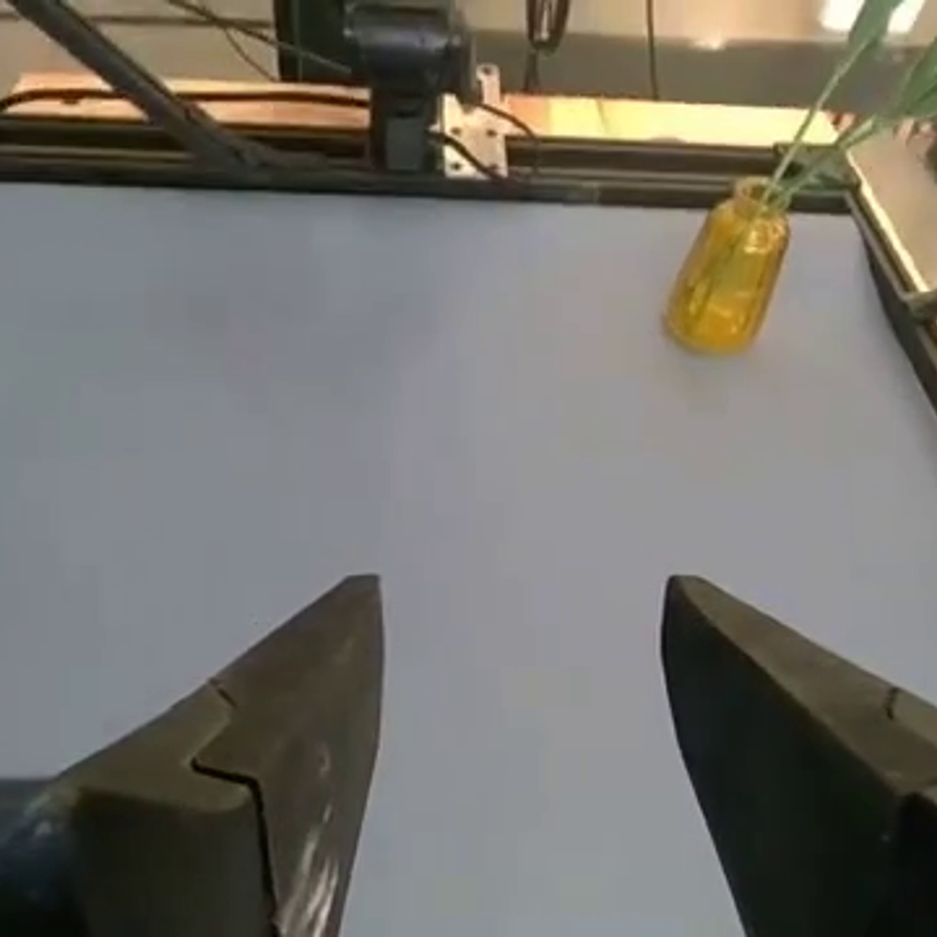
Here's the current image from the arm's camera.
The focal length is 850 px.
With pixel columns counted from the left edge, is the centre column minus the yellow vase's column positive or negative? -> Negative.
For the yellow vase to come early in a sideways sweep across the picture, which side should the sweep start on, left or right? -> Right.
